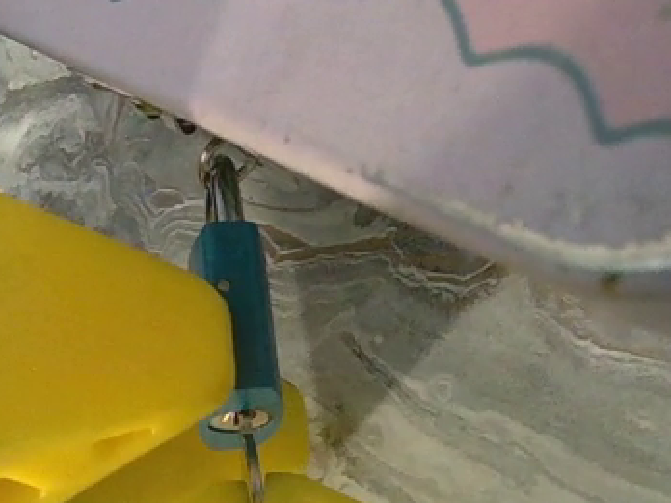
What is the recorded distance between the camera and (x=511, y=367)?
120mm

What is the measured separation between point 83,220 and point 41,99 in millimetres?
82

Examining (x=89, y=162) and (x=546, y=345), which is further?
(x=89, y=162)

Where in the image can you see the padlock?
(241,322)

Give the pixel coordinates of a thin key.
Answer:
(253, 478)

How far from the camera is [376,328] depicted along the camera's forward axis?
0.140 meters

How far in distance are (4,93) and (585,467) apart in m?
0.299

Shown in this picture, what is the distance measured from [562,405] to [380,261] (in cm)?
4.4

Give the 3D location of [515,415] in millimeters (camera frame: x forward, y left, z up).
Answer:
(117, -27, -25)

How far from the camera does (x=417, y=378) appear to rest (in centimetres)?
13.1

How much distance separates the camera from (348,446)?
0.138 m

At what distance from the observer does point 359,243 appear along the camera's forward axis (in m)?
0.149

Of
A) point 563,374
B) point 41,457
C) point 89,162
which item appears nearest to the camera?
point 41,457

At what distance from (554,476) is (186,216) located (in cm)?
11.5

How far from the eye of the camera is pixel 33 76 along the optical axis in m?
0.301

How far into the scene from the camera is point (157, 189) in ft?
0.680

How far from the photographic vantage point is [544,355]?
0.383 ft

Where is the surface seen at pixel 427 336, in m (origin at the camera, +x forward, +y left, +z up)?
(0.132, -0.015, -0.014)

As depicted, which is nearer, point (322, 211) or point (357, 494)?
point (357, 494)
